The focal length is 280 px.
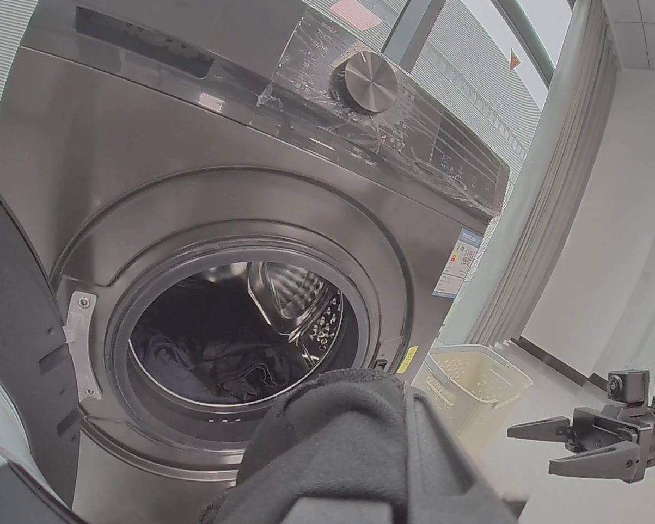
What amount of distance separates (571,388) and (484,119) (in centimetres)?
204.7

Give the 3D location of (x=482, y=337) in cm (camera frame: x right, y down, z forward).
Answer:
(97.6, 51.2, 162.3)

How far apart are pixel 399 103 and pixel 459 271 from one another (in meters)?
0.27

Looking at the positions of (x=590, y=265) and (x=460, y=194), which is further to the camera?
(x=590, y=265)

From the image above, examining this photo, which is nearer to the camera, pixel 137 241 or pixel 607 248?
pixel 137 241

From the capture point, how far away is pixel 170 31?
156 mm

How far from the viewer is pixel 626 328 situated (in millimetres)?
1413

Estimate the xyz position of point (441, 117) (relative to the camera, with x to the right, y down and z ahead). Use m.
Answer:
(0.127, -0.168, 0.282)

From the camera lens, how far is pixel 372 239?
0.32 metres

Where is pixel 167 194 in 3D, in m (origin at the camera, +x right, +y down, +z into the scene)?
(-0.133, -0.052, 0.221)

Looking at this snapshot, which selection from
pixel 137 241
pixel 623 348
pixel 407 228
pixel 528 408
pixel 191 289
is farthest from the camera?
pixel 623 348

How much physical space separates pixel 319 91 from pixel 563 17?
2428mm

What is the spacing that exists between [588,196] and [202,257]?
2.73 meters

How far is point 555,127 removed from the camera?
3.891 feet

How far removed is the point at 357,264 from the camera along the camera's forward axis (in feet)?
1.08

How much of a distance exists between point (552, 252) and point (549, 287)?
372 mm

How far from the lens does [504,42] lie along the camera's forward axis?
1104mm

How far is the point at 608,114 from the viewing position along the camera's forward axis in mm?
1488

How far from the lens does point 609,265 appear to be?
1518 millimetres

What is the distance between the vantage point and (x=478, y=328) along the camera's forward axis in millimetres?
1536

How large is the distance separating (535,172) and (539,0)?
1169 millimetres

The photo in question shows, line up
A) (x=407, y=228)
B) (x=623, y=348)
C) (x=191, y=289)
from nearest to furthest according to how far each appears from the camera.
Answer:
(x=407, y=228), (x=191, y=289), (x=623, y=348)
